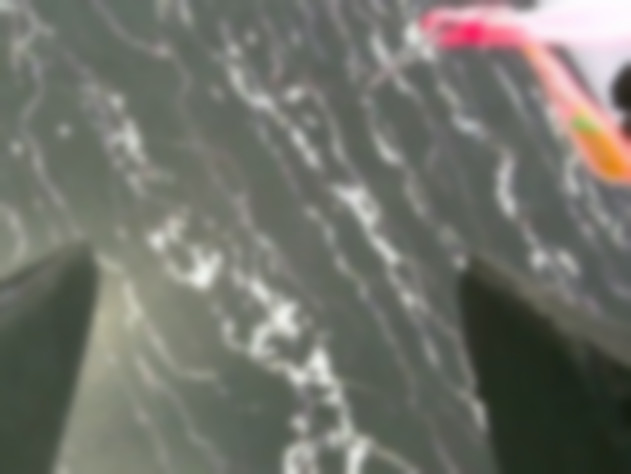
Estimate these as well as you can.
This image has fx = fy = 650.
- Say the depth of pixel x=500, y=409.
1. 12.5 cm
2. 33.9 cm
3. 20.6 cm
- 1.
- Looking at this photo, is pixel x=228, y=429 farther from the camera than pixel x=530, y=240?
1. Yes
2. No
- 2.
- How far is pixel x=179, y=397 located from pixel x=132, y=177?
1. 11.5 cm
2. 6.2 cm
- 1.
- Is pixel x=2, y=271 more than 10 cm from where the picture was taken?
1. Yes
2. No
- 1.
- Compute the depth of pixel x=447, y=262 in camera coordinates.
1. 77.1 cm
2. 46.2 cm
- 2.
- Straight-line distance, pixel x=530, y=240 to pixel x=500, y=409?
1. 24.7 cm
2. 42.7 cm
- 2.
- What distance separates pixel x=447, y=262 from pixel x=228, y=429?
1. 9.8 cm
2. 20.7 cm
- 2.
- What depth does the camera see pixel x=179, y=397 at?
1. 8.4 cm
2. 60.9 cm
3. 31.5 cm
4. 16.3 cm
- 3.
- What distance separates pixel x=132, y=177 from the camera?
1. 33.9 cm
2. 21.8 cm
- 1.
